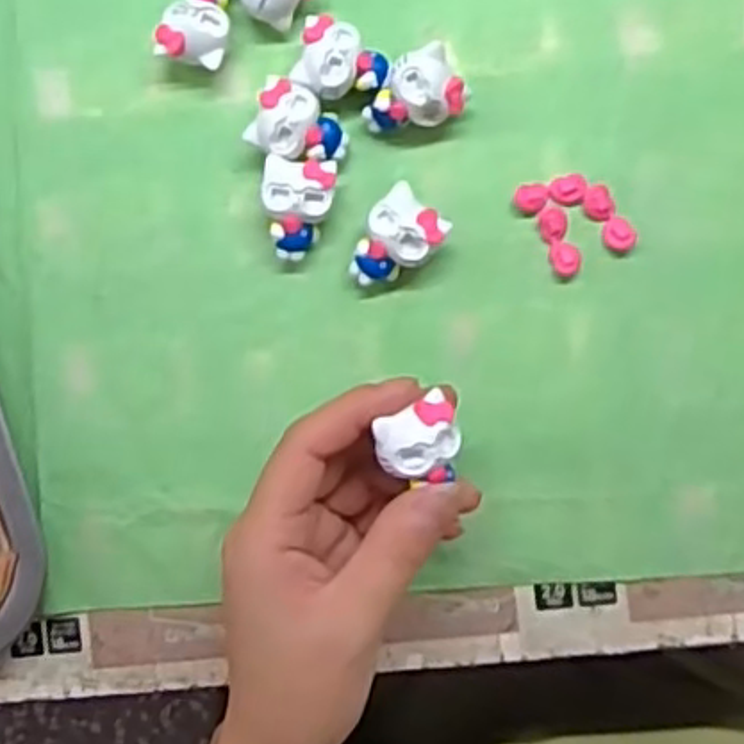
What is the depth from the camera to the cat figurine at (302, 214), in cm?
35.8
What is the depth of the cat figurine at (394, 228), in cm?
35.3
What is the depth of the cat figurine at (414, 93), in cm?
35.1
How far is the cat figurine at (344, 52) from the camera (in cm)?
35.6
